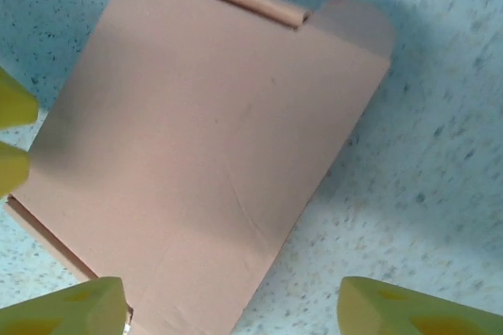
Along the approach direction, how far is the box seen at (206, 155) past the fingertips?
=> 2.9 inches
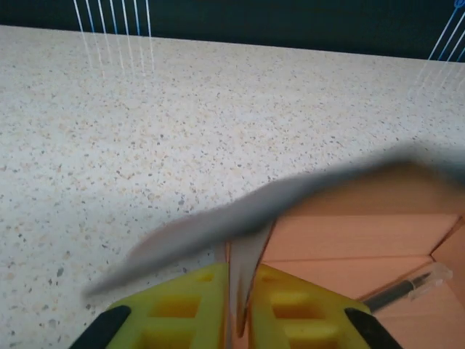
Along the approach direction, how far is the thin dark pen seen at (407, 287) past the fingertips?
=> 2.2 inches
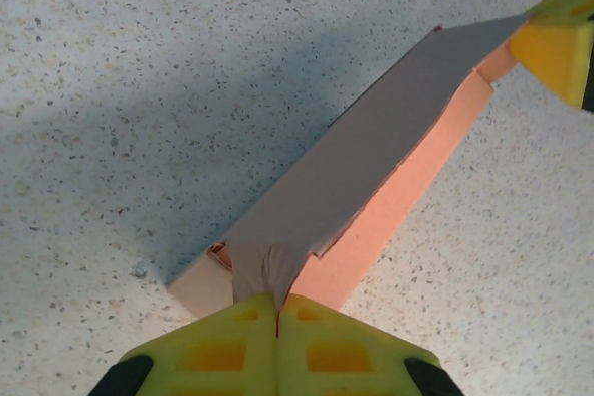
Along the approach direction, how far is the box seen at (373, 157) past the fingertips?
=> 2.0 inches
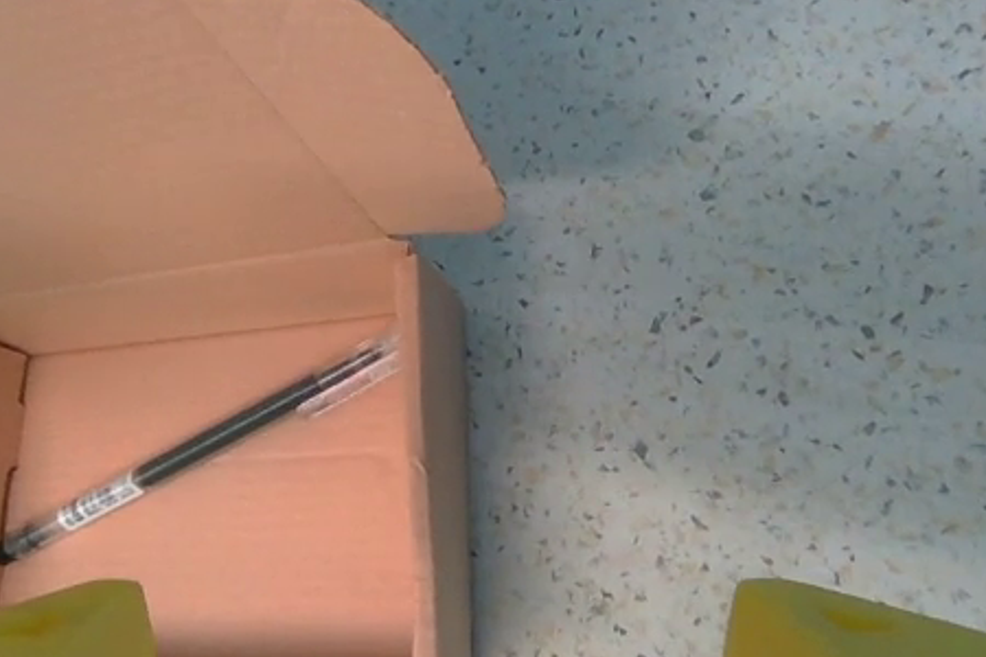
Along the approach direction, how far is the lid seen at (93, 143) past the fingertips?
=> 3.4 inches
